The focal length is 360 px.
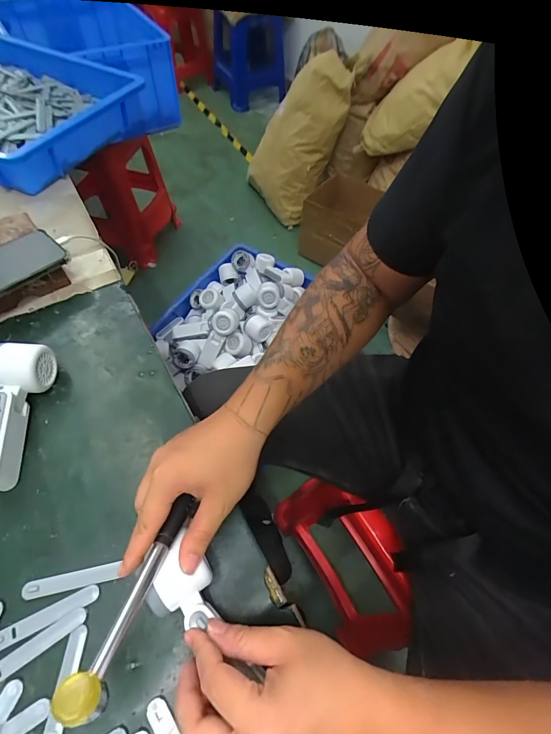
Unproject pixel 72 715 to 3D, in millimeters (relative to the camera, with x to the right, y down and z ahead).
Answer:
(-121, 207, 212)

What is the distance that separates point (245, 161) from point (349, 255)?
224.6cm

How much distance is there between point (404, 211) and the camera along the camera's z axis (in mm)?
334

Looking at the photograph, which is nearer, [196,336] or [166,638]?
[166,638]

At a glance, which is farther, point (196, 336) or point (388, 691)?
point (196, 336)

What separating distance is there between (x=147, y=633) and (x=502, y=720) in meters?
0.284

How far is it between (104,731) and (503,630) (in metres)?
0.374

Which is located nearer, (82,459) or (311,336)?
(311,336)

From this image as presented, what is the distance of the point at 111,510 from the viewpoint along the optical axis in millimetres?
379

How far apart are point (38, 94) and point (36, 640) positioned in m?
0.924

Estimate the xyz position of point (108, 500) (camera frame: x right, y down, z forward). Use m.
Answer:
(-0.180, 0.144, 0.385)

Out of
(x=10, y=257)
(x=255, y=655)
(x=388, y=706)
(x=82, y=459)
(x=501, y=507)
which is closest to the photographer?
(x=388, y=706)

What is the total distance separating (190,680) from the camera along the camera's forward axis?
0.273 m

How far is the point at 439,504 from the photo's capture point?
0.402m

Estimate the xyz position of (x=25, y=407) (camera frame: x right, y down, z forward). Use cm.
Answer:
(-29.4, 4.7, 41.9)

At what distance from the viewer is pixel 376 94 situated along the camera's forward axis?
1.500 m

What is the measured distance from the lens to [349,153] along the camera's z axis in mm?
1717

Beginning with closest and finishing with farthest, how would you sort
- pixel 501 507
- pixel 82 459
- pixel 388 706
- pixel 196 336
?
pixel 388 706, pixel 501 507, pixel 82 459, pixel 196 336

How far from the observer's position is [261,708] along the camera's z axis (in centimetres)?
22.9

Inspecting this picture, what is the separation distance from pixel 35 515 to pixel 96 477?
0.066m

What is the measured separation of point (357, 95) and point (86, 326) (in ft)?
5.119

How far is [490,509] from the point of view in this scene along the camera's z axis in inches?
13.18

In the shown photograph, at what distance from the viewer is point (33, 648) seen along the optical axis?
12.41 inches
